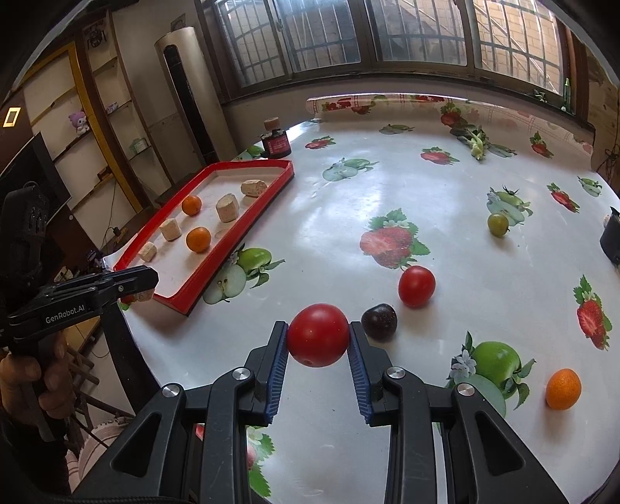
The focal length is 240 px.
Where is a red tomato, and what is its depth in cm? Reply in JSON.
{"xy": [317, 336], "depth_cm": 10.2}
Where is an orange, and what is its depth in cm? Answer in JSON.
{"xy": [198, 239], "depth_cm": 28.3}
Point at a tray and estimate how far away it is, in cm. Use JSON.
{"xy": [184, 270], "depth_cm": 28.1}
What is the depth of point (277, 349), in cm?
9.6
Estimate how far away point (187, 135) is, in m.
1.759
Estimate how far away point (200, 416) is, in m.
0.063
